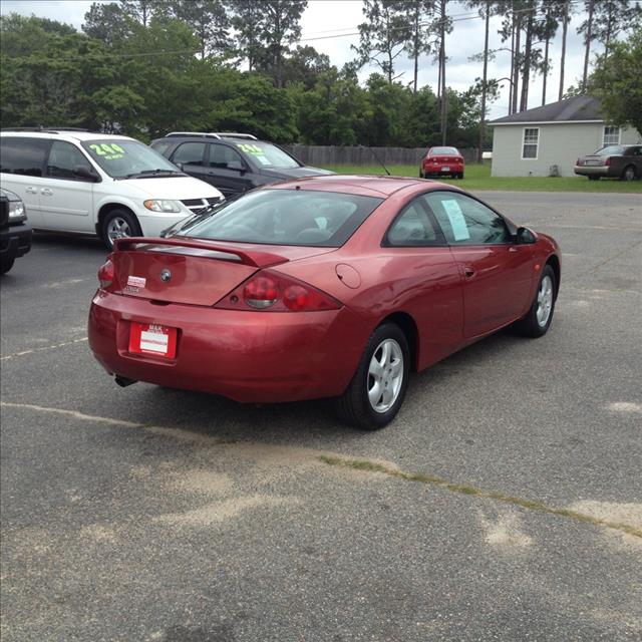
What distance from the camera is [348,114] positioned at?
58.7 metres

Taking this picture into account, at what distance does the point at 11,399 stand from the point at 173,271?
1844 millimetres

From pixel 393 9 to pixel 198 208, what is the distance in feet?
223

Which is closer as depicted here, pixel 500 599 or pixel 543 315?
pixel 500 599

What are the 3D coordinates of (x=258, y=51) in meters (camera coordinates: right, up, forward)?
(-6.20, 26.62, 75.12)

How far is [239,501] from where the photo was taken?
363 cm

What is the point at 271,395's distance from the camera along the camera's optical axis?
400 centimetres

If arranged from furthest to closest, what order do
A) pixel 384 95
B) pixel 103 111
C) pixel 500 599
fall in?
pixel 384 95
pixel 103 111
pixel 500 599

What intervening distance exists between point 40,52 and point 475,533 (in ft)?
151

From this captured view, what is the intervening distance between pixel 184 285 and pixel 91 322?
0.78 metres

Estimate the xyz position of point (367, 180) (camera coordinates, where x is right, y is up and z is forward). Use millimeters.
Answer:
(327, 987, 5324)

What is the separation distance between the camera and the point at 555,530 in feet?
10.7

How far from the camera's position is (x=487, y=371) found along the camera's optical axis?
557 cm

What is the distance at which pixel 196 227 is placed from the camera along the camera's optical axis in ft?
16.5

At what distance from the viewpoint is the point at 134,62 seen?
44.0m

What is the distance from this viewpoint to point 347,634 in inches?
104

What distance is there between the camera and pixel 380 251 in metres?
4.51

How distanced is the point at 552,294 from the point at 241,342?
379 cm

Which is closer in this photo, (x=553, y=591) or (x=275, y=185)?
(x=553, y=591)

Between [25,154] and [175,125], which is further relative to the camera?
[175,125]

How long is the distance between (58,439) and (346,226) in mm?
2121

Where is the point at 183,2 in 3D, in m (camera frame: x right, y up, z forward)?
(-13.59, 31.38, 74.88)

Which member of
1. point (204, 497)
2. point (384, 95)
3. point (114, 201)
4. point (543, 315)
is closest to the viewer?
point (204, 497)
